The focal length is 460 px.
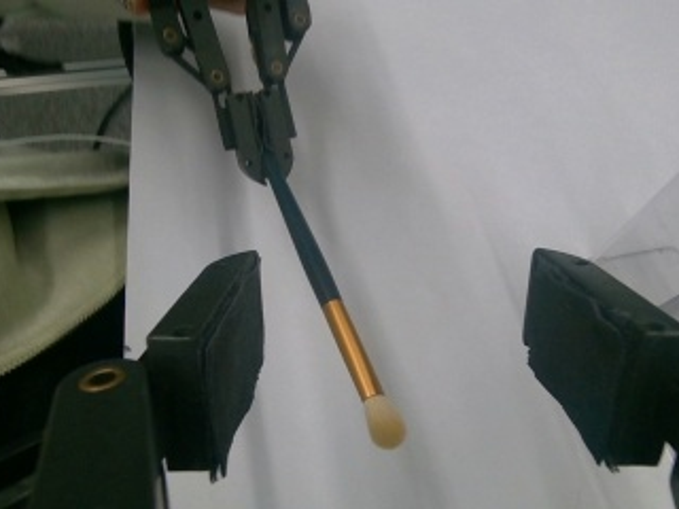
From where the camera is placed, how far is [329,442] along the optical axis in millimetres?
204

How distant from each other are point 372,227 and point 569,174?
0.422 feet

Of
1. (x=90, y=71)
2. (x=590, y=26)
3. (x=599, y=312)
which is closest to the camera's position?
(x=599, y=312)

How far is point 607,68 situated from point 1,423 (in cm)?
42.5

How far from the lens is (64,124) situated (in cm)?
121.3

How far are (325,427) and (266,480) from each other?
0.107 feet

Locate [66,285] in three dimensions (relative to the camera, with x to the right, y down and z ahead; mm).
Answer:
(-162, 18, 279)

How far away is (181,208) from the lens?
0.259 metres

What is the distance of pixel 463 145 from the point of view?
0.938 ft

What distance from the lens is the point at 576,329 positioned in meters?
0.080

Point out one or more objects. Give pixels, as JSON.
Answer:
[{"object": "makeup brush", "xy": [332, 295]}]

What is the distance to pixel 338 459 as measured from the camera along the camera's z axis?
0.658 ft

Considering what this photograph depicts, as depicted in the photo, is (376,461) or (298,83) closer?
(376,461)

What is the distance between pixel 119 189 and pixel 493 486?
293 millimetres

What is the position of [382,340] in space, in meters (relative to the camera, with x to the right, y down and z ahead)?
(0.022, 0.042, 0.226)

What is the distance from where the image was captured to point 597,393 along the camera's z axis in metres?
0.074

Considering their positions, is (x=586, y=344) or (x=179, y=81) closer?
(x=586, y=344)

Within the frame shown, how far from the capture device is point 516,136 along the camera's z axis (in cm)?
29.1
